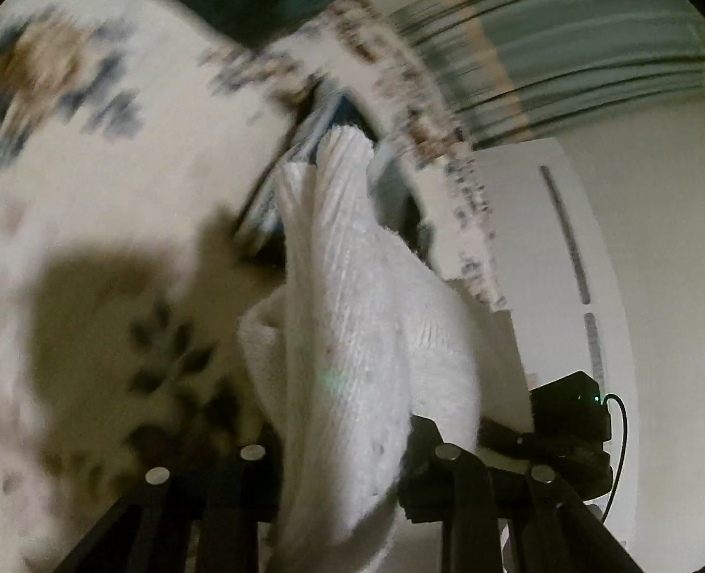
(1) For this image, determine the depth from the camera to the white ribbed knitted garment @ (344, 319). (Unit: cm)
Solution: about 8.6 cm
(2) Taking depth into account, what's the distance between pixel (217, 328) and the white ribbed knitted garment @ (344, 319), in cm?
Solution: about 16.2 cm
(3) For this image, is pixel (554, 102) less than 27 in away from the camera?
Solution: nope
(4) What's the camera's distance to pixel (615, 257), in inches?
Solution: about 35.6 in
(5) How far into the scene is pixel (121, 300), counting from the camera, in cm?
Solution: about 16.3 cm
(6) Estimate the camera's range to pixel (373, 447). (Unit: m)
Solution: about 0.074 m
